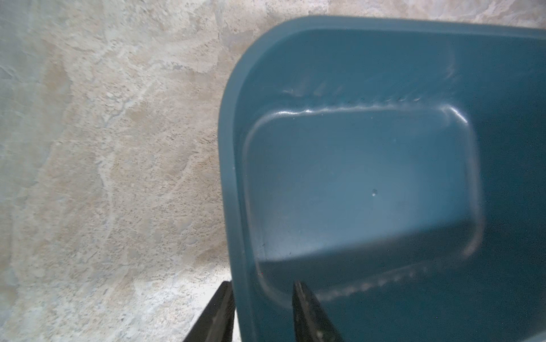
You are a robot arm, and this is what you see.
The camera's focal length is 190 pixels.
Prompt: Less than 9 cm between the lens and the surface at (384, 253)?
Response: no

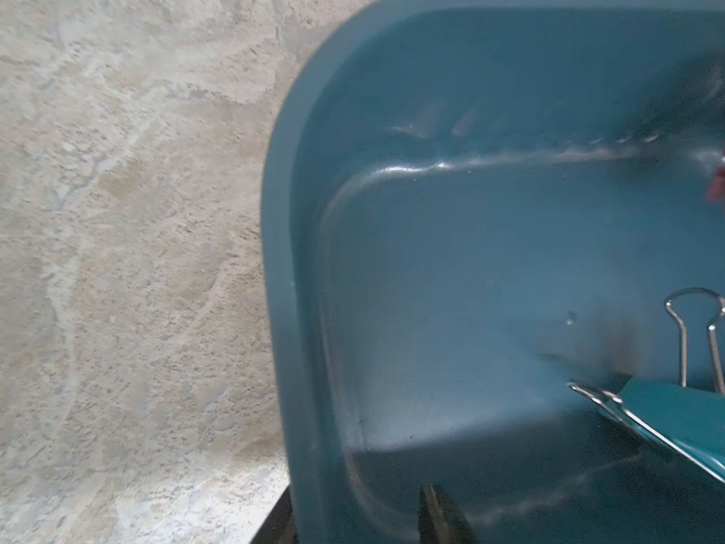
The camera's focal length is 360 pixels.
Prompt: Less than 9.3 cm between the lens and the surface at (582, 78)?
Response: no

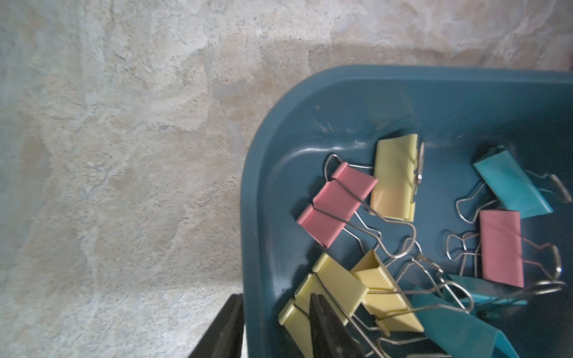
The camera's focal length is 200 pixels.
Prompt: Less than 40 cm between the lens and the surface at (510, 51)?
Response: yes

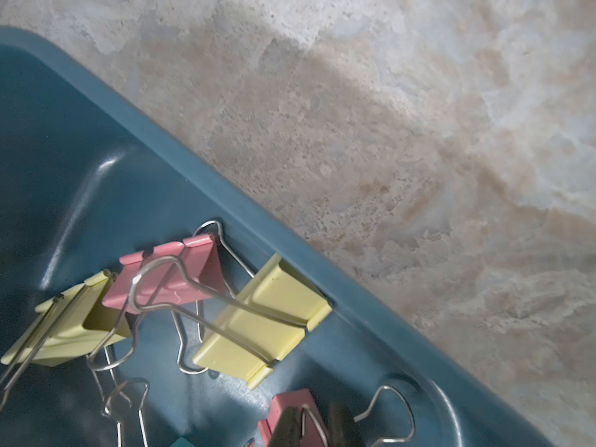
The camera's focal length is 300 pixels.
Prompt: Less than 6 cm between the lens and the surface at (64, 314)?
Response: no

